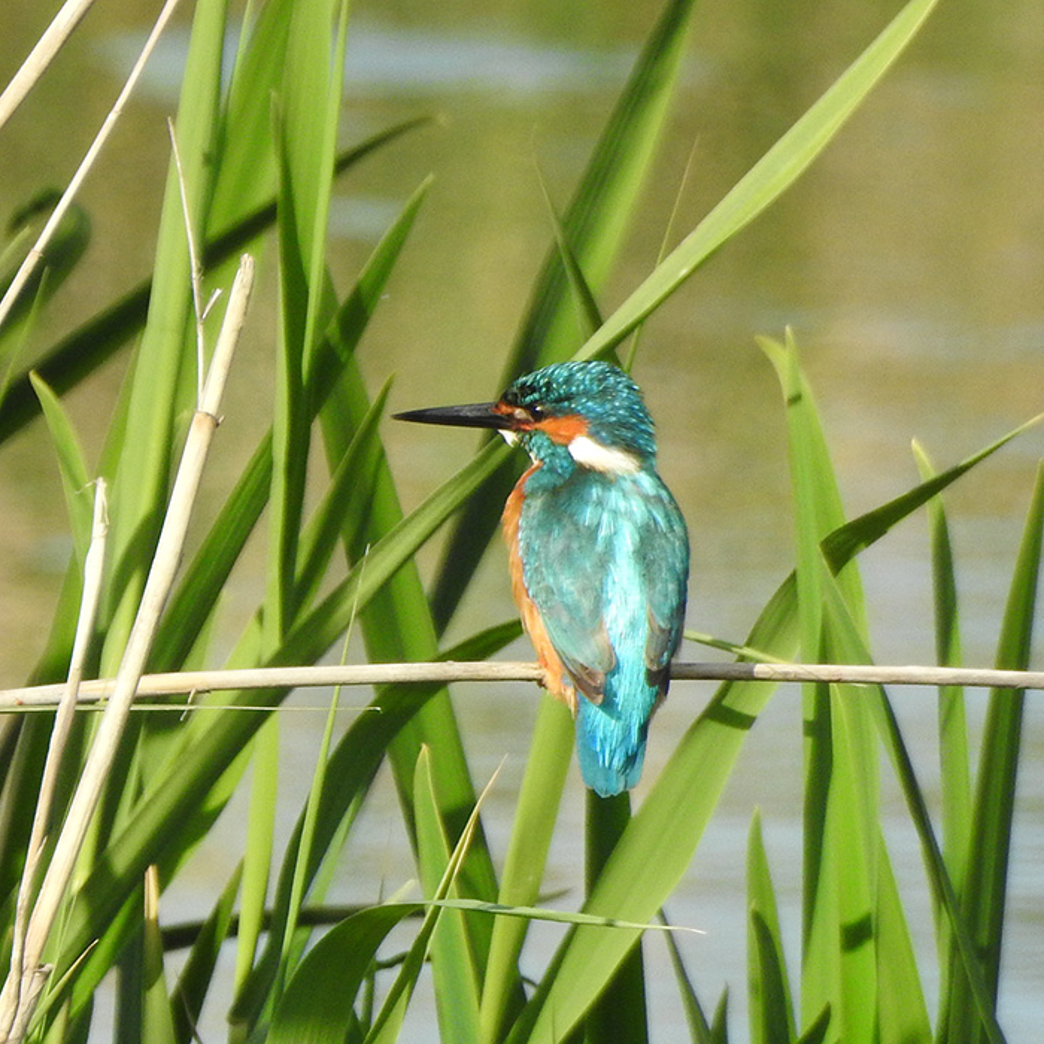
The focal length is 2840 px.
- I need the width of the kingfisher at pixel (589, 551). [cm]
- 5.5 cm.
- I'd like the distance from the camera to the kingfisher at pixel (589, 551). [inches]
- 34.0 in.
